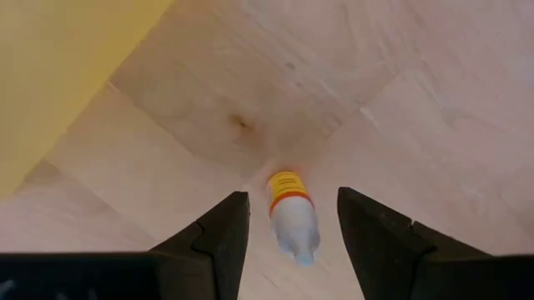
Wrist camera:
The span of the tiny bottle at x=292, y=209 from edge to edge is 0.017m.
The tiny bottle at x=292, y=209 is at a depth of 0.102m.
